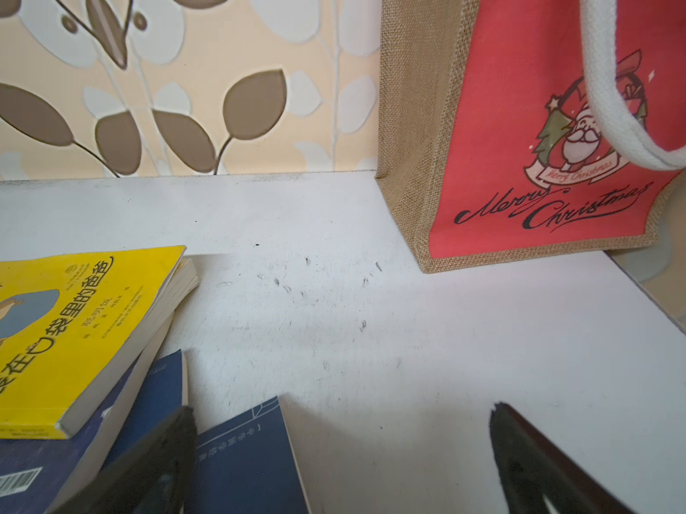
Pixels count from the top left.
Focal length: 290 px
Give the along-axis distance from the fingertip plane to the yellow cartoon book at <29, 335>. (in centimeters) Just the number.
9.4
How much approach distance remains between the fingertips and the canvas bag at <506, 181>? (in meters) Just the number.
0.182
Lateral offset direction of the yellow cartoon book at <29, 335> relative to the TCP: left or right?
left
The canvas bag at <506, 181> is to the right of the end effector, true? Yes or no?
yes
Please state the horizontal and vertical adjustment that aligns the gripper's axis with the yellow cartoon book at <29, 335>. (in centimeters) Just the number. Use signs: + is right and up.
(-21.5, -4.8)
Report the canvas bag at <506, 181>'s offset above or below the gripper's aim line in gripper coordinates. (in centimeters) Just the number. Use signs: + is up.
3.2
